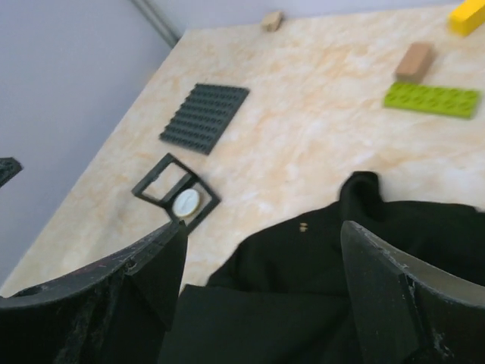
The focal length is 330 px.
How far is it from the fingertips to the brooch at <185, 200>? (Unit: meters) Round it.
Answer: 0.33 m
